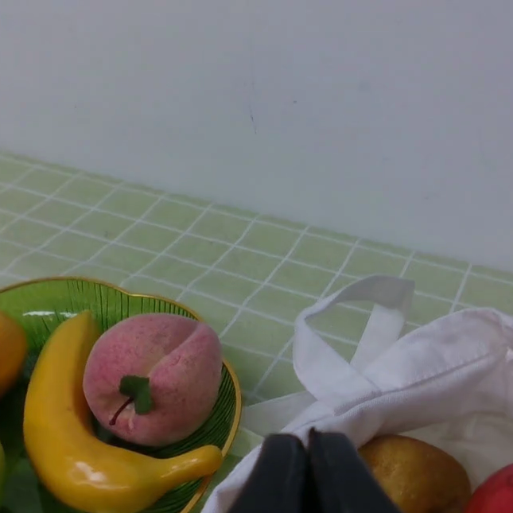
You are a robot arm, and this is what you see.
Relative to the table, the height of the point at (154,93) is 9.6 centimetres.
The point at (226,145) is 5.9 centimetres above the table.
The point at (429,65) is 15.7 centimetres above the table.
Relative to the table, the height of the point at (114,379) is 6.6 centimetres.
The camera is 33.7 centimetres above the table.
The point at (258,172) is 3.8 centimetres above the table.
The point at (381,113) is 11.4 centimetres above the table.
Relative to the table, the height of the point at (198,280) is 0.0 centimetres.
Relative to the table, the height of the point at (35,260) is 0.0 centimetres.
